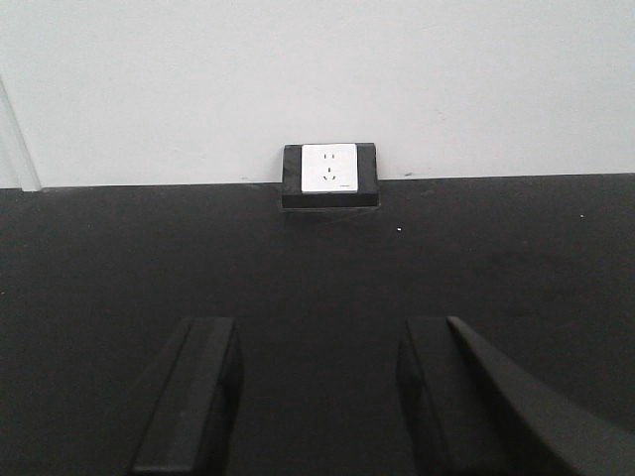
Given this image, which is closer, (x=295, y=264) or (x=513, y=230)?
(x=295, y=264)

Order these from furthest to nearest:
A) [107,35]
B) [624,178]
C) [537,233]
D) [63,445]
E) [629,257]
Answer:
[624,178] > [107,35] > [537,233] > [629,257] > [63,445]

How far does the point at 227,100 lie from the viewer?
75.9 cm

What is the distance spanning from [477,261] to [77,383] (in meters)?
0.472

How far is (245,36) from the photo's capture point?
70.8 cm

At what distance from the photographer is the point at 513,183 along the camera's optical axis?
789 millimetres

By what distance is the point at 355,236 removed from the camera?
2.239 feet

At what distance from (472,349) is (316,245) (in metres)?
0.572

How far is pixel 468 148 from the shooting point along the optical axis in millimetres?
791

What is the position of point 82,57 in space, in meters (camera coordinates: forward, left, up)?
(0.730, 0.345, 0.245)

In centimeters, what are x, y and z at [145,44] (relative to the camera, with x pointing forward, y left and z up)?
(71.9, 24.9, 26.0)

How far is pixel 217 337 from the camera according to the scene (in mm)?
106

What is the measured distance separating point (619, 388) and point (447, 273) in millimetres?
211

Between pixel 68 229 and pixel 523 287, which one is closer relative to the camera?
pixel 523 287

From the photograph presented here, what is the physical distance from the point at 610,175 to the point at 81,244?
0.818 meters

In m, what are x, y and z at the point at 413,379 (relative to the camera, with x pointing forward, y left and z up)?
(0.098, -0.019, -0.031)

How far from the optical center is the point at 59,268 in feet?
2.124

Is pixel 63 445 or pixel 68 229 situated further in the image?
pixel 68 229

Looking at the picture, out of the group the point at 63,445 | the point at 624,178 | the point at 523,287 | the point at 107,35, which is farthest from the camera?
the point at 624,178

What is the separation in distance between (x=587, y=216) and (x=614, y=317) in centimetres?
21.4

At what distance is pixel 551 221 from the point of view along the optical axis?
691mm

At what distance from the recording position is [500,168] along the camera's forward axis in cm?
80.7

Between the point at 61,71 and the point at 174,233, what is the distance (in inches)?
11.96
